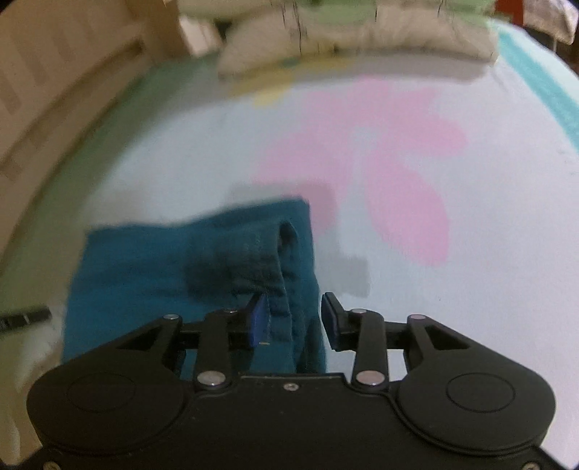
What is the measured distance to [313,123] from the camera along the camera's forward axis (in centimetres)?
31.7

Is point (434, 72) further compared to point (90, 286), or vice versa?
point (434, 72)

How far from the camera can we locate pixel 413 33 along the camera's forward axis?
0.999ft

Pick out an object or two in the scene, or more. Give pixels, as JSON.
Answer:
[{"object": "pants", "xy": [173, 267]}]

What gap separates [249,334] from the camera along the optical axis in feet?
0.295

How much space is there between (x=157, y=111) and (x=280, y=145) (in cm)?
44.9

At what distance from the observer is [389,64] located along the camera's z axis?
0.350 m

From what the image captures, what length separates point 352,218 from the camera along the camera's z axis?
0.748 feet

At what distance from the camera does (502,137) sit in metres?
0.216

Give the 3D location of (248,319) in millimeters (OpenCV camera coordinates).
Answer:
(-17, 28, 96)

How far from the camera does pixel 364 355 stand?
68 mm

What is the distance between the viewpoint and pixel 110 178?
42.8cm

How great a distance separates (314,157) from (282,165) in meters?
0.038

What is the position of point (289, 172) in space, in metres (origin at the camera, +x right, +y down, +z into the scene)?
(-0.005, -0.078, 0.283)

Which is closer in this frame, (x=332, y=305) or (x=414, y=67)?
(x=332, y=305)

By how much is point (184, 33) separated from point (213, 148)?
0.853 m

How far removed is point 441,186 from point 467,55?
0.321 m

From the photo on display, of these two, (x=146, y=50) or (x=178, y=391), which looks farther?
(x=146, y=50)
